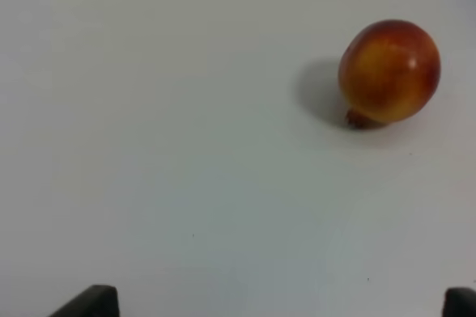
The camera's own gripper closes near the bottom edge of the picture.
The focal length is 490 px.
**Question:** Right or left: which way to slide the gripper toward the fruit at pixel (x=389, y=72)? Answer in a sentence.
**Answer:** In this image, the fruit at pixel (x=389, y=72) sits on the gripper's right.

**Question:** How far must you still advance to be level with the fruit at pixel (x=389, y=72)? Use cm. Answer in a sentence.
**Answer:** Along where the gripper points, the separation between its tips and the fruit at pixel (x=389, y=72) is 26.4 centimetres.

